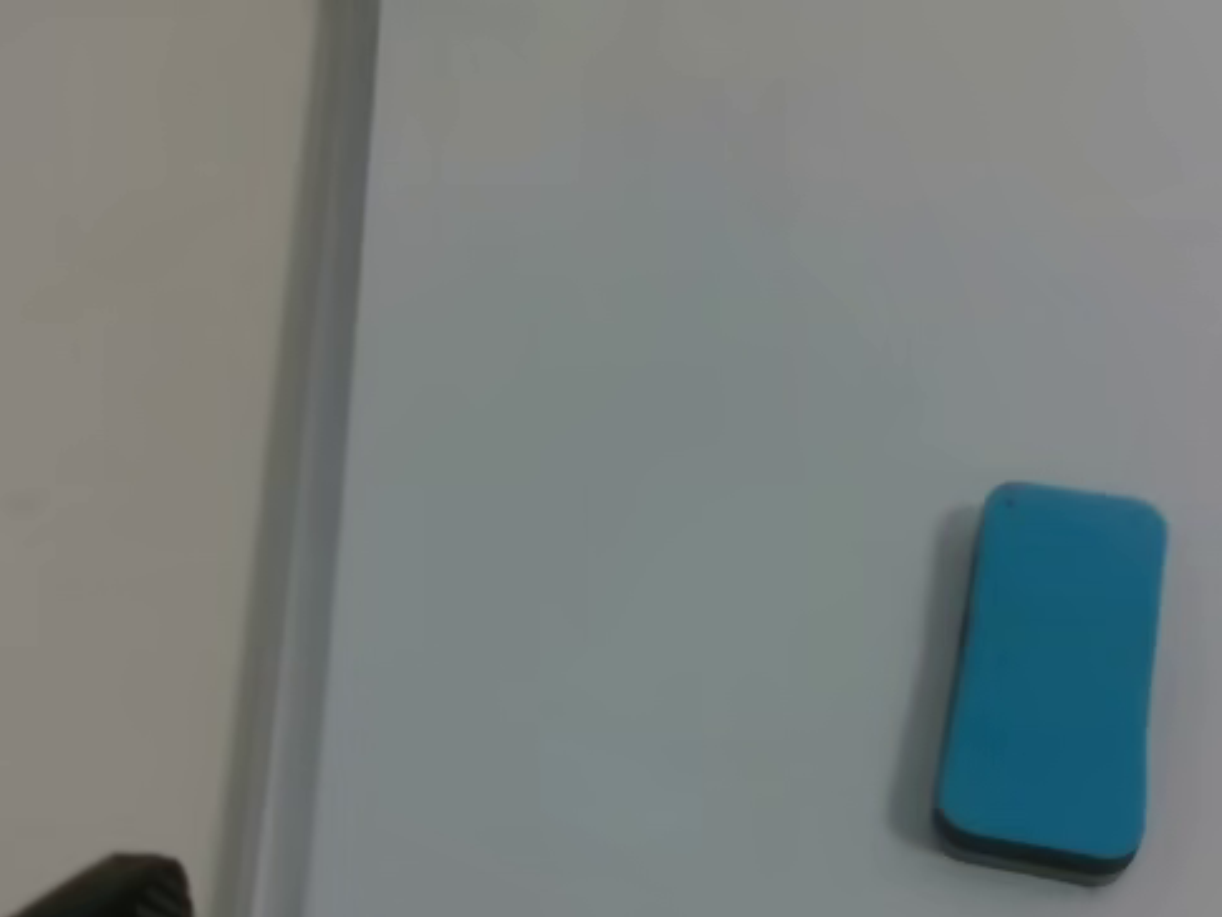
> the depth at the blue block @ (1041, 776) in cm?
Estimated at 37.7cm.
> real length of the blue block @ (1041, 776) in cm?
Around 10.2cm long.
> How wide is the blue block @ (1041, 776), so I know how far to open the claw in cm?
I'd estimate 4.7cm.
